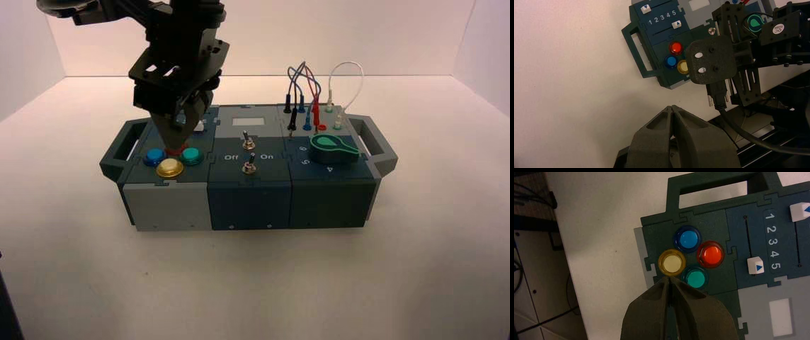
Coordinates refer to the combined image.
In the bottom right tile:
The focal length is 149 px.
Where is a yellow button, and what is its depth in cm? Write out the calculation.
Position in the image: (671, 262)
Opposite edges: (660, 255), (683, 270)
Size in the image = √((683 - 660)² + (270 - 255)²) = 27 px
Actual size ≈ 3.3 cm
Distance = focal length · actual size / size in the image = 149 · 3.3 / 27 = 18.2 cm
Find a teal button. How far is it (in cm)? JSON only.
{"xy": [695, 278], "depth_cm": 17.3}
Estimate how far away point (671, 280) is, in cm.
12.6
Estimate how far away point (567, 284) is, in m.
0.484
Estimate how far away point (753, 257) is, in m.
0.171
